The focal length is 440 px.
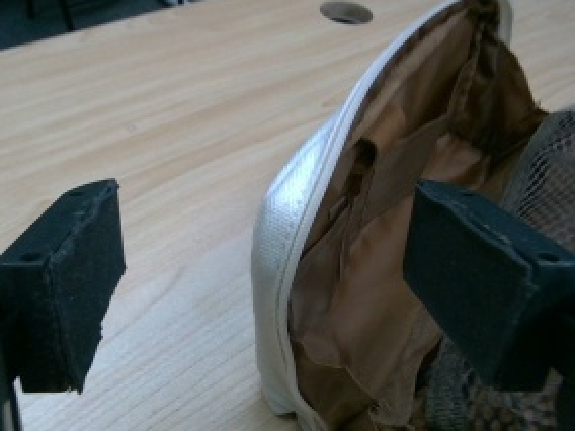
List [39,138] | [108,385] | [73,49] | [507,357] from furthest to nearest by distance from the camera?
[73,49], [39,138], [108,385], [507,357]

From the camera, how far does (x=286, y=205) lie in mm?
114

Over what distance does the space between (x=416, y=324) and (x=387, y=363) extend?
0.023 m

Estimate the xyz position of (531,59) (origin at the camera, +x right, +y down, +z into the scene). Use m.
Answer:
(0.206, -0.133, 0.403)

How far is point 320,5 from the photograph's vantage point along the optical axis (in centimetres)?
42.2

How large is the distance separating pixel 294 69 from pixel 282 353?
10.41 inches

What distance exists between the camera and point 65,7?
1.627m

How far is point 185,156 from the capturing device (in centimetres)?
26.1

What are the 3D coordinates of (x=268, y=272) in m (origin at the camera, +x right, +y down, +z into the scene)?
(-0.005, 0.015, 0.114)

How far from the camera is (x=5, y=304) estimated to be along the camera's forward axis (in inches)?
2.70

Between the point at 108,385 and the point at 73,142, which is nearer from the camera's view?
the point at 108,385

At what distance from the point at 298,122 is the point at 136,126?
107mm

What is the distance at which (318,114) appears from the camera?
1.010 feet

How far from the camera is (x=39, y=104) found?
0.274 meters

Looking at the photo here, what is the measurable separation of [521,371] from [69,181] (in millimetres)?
228

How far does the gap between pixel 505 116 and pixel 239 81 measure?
0.173m

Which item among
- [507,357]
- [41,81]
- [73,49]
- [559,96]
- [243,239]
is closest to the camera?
[507,357]

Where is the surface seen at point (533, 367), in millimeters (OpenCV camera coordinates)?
(43, 27, 82)

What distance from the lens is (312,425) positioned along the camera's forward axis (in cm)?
15.2

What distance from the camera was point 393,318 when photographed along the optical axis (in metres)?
0.205

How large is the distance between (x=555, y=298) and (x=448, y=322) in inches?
0.92

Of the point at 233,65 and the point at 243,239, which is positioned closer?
the point at 243,239

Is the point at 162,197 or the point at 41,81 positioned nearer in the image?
the point at 162,197
